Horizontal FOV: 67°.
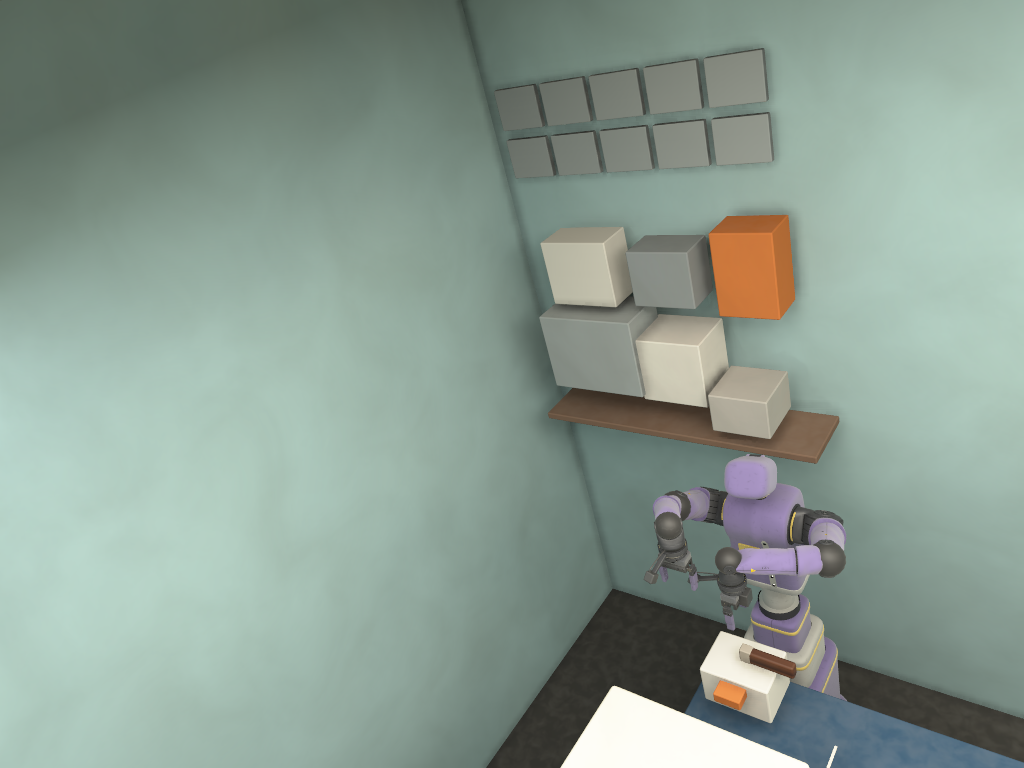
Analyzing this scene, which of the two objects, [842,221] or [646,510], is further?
[646,510]

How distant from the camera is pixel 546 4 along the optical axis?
87.96 inches

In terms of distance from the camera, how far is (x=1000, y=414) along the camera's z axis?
6.892 feet

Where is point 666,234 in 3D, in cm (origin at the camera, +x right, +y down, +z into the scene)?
(48.2, -46.6, 241.0)

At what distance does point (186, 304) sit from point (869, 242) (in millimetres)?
1743

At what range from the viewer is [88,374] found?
5.414ft

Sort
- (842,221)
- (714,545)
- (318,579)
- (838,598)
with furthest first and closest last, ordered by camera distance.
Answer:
(714,545), (838,598), (318,579), (842,221)

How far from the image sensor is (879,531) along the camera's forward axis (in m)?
2.539

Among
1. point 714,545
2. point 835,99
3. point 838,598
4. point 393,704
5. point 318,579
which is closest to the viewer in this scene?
point 835,99

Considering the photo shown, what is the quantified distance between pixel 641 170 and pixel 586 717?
2.078 metres

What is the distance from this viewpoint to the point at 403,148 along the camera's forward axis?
2.276 m

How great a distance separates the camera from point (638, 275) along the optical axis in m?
2.299

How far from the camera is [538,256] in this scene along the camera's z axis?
2765 millimetres

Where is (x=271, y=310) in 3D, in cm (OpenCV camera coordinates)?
(-61.8, -18.9, 198.6)

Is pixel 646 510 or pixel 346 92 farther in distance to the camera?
pixel 646 510

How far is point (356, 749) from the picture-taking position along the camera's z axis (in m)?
2.401

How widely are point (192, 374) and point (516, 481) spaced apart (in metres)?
1.374

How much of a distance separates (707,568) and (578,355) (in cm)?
117.4

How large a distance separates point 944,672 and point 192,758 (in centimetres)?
243.5

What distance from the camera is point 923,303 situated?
6.766ft

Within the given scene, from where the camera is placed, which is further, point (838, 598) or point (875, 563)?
point (838, 598)

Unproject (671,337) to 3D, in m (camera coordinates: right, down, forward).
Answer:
(0.486, -0.142, 2.352)

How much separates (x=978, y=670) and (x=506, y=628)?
1633 mm
